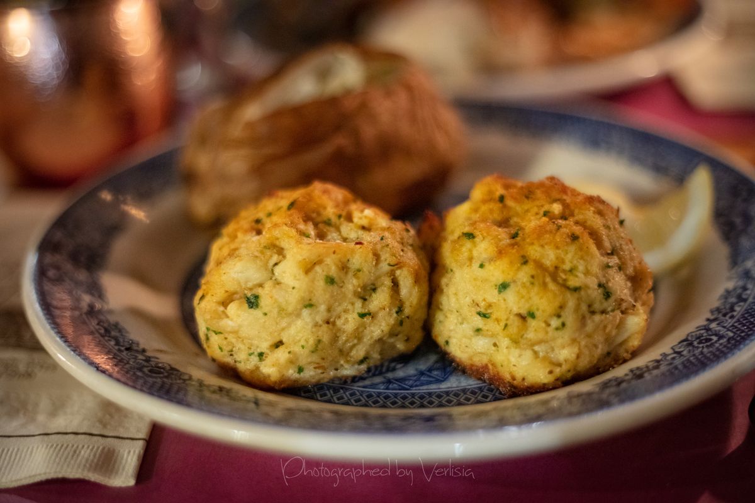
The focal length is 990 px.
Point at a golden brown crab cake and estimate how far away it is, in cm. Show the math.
Pixel: (312, 288)
Edge pixels: (196, 315), (425, 263)
Apparent size = √((425 - 196)² + (315 - 263)²) = 235 px
True size ≈ 7.0 cm
Distance = focal length × true size / apparent size = 990 × 7.0 / 235 = 29.5 cm
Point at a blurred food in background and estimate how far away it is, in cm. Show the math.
Pixel: (326, 134)
Edge pixels: (184, 154), (457, 116)
Apparent size = √((457 - 184)² + (154 - 116)²) = 276 px
True size ≈ 11.2 cm
Distance = focal length × true size / apparent size = 990 × 11.2 / 276 = 40.2 cm
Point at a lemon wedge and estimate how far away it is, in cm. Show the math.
Pixel: (665, 219)
Edge pixels: (574, 185), (711, 220)
Apparent size = √((711 - 574)² + (220 - 185)²) = 141 px
True size ≈ 5.0 cm
Distance = focal length × true size / apparent size = 990 × 5.0 / 141 = 35.1 cm
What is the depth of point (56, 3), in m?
0.47
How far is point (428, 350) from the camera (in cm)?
32.0
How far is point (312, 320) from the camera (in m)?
0.29
